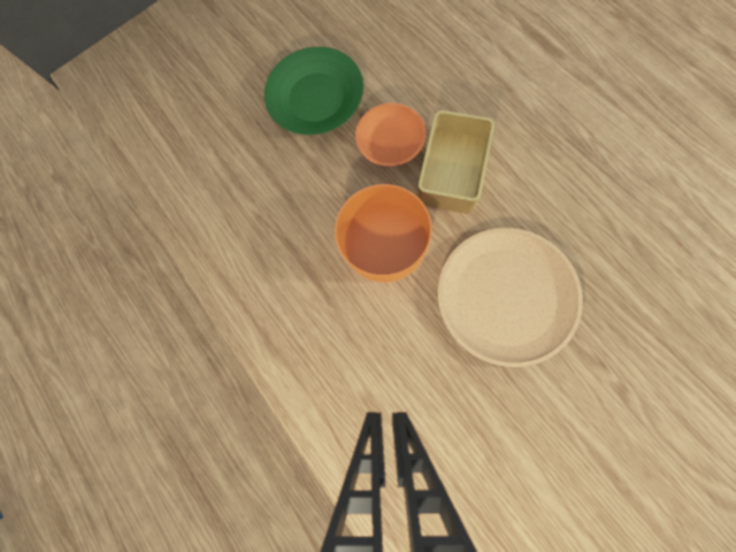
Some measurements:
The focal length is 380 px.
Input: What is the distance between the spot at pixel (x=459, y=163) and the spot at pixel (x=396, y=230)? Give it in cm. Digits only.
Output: 12.8
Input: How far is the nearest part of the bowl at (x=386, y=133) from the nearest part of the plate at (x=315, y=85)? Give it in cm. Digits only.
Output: 1.7
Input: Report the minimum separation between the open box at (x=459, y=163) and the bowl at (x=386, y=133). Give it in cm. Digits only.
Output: 0.6
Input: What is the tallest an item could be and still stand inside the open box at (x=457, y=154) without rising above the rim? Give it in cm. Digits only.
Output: 3.9
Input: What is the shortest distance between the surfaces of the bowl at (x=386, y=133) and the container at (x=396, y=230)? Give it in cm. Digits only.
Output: 4.1
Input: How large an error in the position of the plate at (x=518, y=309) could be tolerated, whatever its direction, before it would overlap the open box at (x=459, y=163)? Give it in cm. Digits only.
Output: 3.3
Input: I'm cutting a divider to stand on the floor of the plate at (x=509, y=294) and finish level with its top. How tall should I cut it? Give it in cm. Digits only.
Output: 1.2
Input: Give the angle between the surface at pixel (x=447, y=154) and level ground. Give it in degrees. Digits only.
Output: 0
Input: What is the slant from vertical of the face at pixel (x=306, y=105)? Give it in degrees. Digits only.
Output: 90
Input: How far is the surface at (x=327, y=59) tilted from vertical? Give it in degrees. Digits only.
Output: 62
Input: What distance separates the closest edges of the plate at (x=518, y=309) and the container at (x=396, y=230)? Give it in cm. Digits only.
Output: 2.8
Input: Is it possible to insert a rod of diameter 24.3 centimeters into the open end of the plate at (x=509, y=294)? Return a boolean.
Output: false
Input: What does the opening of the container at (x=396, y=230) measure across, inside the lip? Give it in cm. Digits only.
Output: 11.2
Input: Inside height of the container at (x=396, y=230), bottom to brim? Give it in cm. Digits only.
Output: 4.7
